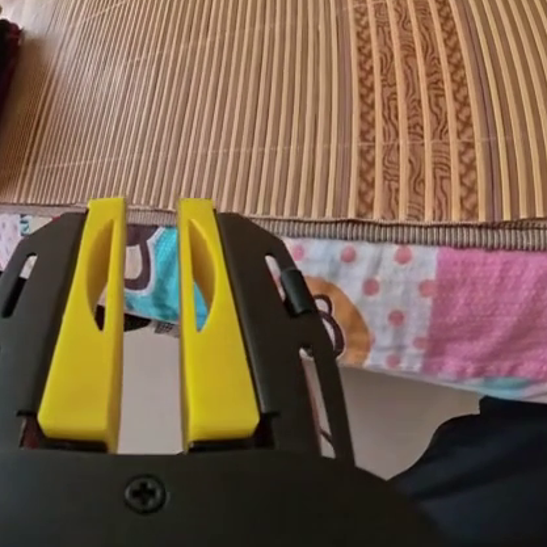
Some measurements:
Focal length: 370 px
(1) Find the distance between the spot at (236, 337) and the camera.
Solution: 7.9 cm
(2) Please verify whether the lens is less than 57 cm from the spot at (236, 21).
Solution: yep
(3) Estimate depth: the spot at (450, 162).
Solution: 18.1 cm
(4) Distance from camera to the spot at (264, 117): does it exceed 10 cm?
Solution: yep
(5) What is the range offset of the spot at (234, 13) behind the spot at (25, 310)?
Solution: 17.8 cm
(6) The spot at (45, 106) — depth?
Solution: 33.5 cm
